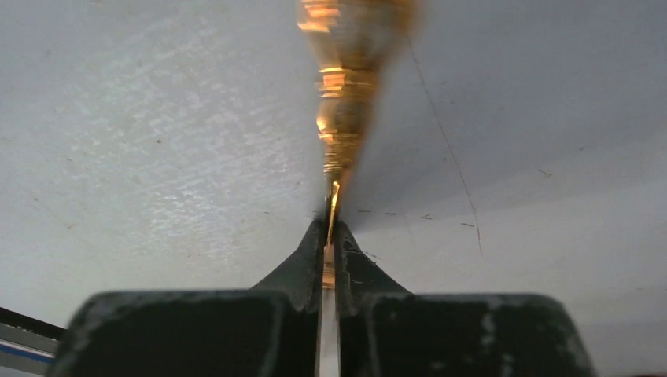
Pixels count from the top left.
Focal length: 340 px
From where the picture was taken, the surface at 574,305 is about 20.3 centimeters away.
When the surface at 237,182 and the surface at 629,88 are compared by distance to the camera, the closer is the surface at 629,88.
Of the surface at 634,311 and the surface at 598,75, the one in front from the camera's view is the surface at 598,75.
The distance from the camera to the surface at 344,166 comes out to 11.9 centimeters.
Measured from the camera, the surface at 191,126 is 10.9 centimeters away.
